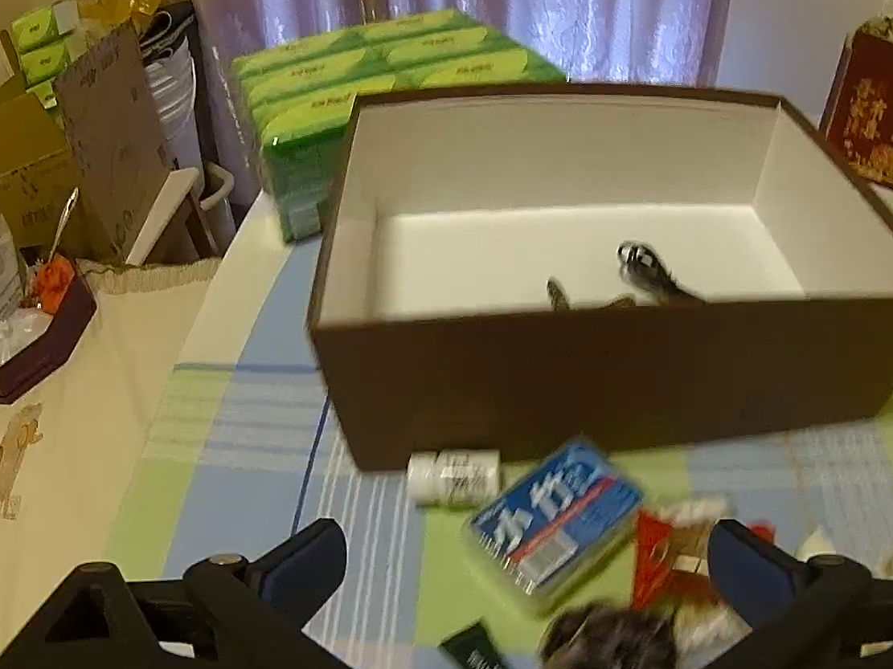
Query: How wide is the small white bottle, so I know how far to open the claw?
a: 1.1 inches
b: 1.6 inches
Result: a: 1.1 inches
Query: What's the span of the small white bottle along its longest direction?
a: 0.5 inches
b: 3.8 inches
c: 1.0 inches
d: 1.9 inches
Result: d: 1.9 inches
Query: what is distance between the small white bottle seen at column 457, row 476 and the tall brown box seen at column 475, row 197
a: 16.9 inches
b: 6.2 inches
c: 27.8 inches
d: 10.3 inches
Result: d: 10.3 inches
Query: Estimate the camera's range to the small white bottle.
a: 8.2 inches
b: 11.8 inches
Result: b: 11.8 inches
